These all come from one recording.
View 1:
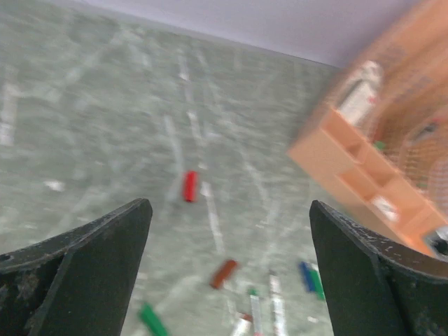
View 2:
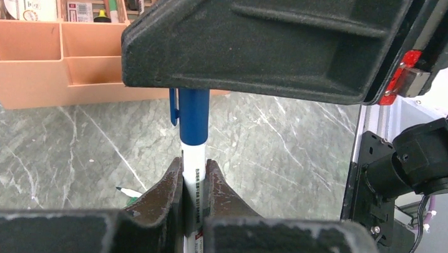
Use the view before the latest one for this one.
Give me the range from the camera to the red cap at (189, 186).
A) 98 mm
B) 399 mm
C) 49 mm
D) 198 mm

B)

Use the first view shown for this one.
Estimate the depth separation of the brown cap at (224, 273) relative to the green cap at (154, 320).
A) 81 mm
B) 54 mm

B)

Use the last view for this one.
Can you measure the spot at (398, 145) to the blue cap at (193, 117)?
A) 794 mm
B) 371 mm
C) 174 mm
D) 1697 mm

B)

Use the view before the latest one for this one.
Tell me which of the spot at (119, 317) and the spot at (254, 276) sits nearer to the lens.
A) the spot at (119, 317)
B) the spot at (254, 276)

A)

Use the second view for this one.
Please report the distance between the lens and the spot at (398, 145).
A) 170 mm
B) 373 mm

B)

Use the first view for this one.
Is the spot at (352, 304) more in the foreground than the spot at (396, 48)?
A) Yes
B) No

A)

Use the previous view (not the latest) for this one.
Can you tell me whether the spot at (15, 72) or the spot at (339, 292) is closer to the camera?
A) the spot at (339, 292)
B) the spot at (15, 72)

A)

